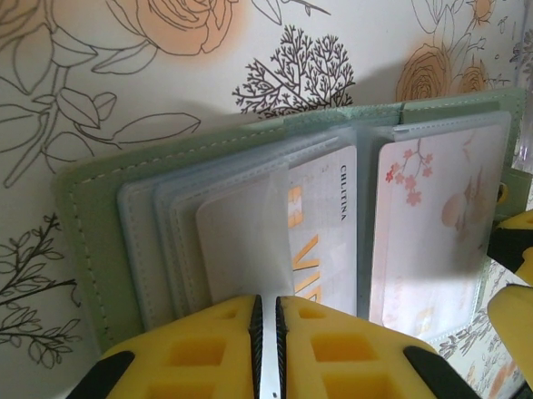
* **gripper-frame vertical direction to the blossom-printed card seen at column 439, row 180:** Up.
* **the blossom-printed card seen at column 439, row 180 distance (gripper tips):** 2.9 inches.
